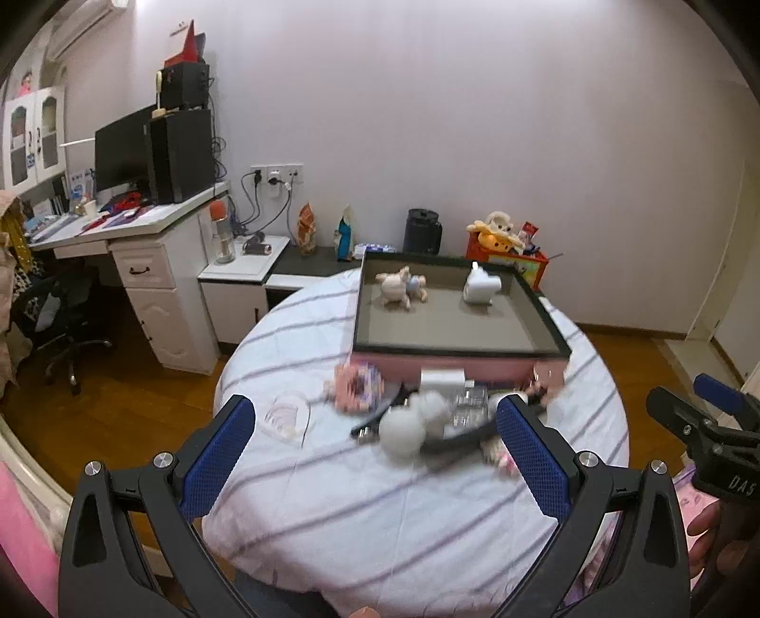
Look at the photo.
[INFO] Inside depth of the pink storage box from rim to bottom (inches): 2.1 in
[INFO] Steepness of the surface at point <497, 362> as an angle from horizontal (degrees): 84 deg
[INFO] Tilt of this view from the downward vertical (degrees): 54 deg
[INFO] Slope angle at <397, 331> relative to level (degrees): 1 deg
